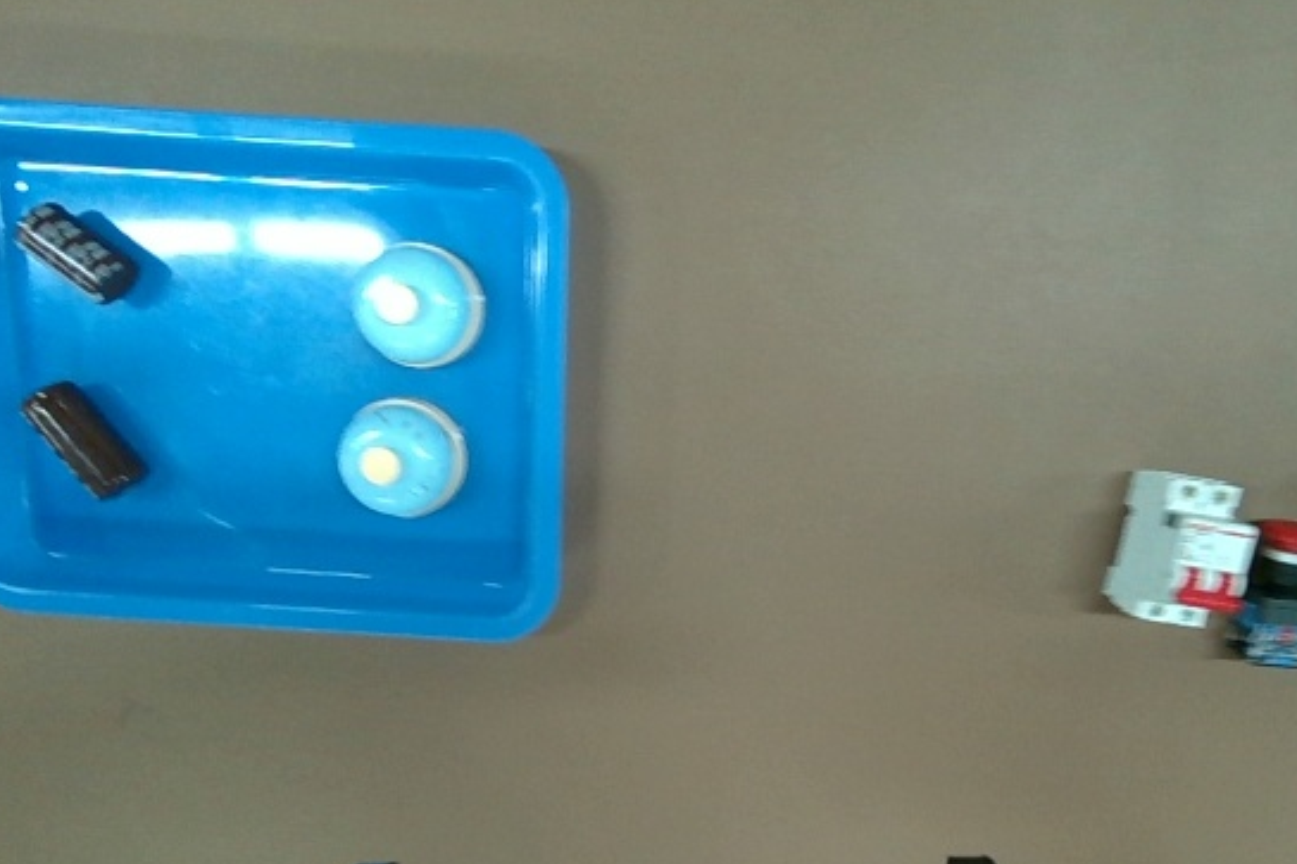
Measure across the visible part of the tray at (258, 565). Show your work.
Actual size ≈ 26.4 cm
Opposite edges: (247, 627), (278, 116)
Size in the image = √((278 - 247)² + (627 - 116)²) = 512 px
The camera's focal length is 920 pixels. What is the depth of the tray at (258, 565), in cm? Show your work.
Distance from the camera = focal length × actual size / size in the image = 920 × 26.4 / 512 = 47.4 cm
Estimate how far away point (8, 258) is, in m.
0.486
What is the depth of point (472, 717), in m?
0.545
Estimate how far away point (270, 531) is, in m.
0.519
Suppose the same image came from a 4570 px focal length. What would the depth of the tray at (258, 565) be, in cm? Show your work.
Distance from the camera = focal length × actual size / size in the image = 4570 × 26.4 / 512 = 235.6 cm
